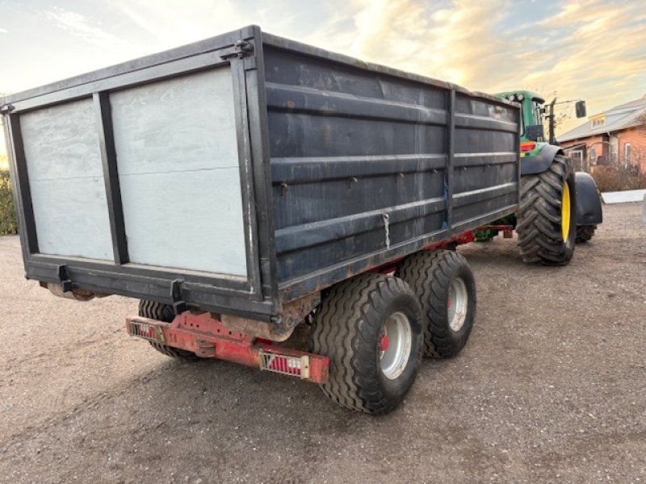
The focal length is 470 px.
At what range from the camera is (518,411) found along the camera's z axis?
9.95 feet

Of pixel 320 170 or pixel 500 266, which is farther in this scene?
pixel 500 266

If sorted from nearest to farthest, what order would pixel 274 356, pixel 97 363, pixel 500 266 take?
pixel 274 356 → pixel 97 363 → pixel 500 266

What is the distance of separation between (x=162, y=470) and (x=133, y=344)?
214 cm

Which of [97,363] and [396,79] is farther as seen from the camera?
[97,363]

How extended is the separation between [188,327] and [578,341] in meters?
3.31

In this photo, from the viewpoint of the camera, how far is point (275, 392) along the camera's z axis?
3428 mm

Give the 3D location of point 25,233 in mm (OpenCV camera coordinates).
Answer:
(-2087, -59, 3273)

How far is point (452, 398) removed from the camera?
326cm

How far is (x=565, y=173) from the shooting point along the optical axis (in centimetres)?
635

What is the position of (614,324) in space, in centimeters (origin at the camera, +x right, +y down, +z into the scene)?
(278, 79, 445)

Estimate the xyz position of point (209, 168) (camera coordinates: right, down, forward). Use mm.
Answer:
(-573, -369, 2355)

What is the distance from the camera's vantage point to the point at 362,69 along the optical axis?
280 centimetres

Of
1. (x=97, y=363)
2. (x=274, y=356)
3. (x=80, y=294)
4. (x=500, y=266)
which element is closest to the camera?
(x=274, y=356)

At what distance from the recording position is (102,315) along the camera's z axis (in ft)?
18.1

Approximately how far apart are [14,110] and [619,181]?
20.4m

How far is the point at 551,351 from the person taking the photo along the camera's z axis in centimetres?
394

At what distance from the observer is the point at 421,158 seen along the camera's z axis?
3387mm

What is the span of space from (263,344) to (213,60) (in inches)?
64.5

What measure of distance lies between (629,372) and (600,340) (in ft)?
2.14

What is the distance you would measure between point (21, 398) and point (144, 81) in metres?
2.68

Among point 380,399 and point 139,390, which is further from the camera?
point 139,390

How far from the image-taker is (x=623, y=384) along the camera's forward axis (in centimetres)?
332
